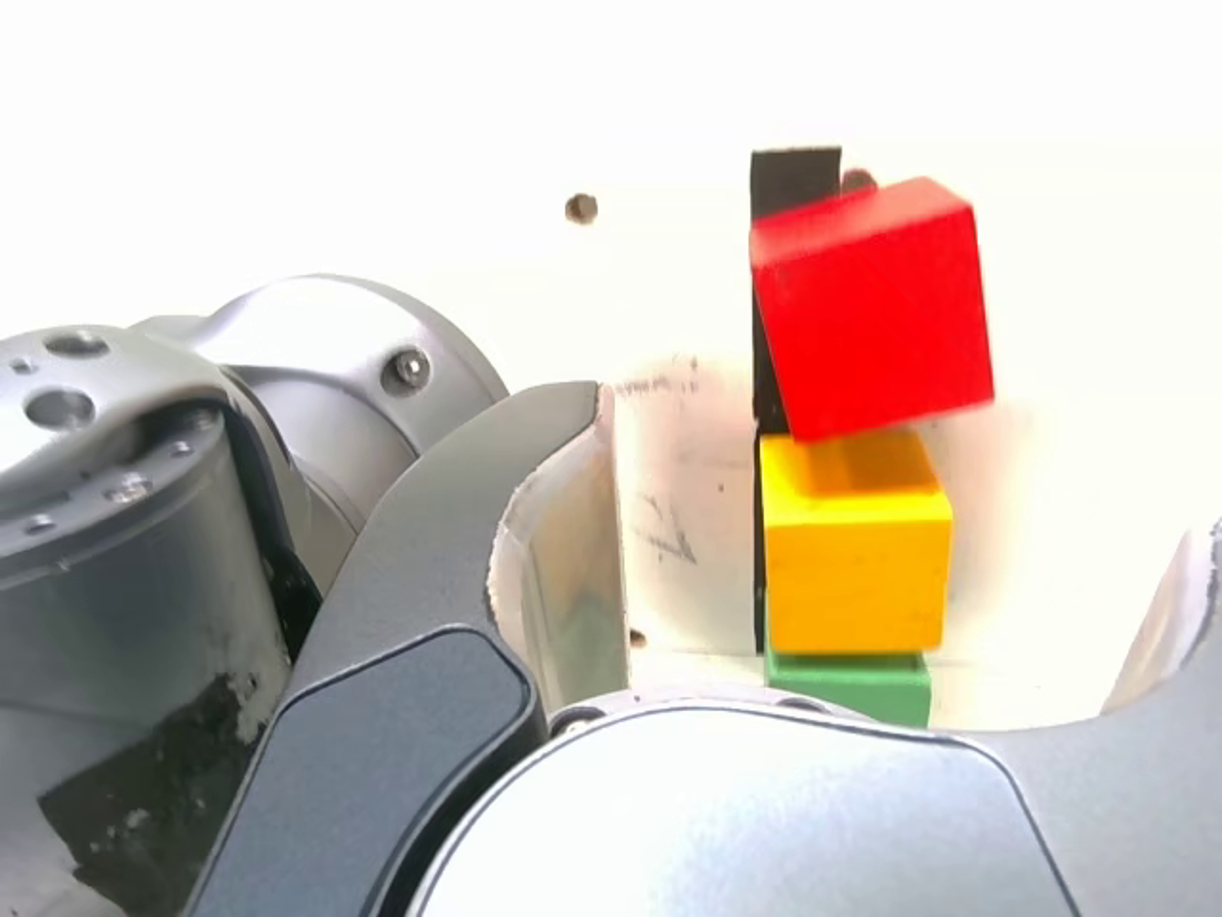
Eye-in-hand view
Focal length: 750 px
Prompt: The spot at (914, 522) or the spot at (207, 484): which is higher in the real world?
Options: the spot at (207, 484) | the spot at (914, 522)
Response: the spot at (207, 484)

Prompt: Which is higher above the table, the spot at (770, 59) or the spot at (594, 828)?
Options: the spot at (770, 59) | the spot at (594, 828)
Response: the spot at (594, 828)

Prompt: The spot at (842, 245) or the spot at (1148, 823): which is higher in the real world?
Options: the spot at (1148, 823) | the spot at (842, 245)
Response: the spot at (1148, 823)

